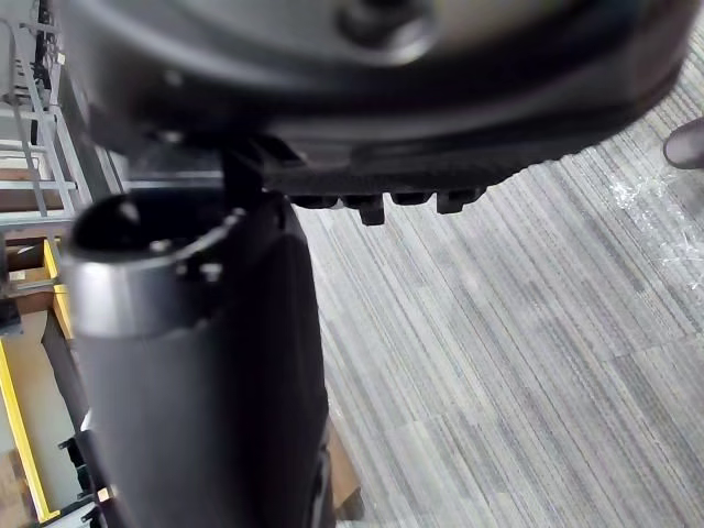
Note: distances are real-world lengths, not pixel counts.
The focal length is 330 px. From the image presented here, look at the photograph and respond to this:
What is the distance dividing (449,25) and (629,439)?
0.87 meters

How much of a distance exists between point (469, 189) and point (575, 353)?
0.73m

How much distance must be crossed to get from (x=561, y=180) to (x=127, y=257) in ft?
2.38

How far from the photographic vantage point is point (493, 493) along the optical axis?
86.7 centimetres

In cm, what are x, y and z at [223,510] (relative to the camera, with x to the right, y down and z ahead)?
(-2.1, 3.7, 5.3)

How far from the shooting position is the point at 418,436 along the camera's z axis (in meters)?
0.98

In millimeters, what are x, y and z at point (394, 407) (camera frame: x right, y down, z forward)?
(104, 411, 1017)

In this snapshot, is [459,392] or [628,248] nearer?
[628,248]

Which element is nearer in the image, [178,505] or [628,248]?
[178,505]

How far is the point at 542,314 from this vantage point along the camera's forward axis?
2.278 feet

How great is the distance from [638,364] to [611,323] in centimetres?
8.5

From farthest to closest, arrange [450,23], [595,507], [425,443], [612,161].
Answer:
[425,443] > [595,507] > [612,161] > [450,23]

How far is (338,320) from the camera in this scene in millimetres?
1082

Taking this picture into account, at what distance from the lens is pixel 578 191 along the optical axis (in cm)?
60.9

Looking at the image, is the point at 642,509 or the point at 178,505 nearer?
the point at 178,505

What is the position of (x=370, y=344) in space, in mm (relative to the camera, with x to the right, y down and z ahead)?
(31, 222, 1019)

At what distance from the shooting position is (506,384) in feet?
2.56

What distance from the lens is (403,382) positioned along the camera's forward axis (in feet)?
3.19

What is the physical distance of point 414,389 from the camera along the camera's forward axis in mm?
954

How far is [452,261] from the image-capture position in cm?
79.0

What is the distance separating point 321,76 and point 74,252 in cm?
4.0

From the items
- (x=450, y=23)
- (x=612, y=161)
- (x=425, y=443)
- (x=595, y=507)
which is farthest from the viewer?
(x=425, y=443)

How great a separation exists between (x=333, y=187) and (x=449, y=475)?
3.538 ft
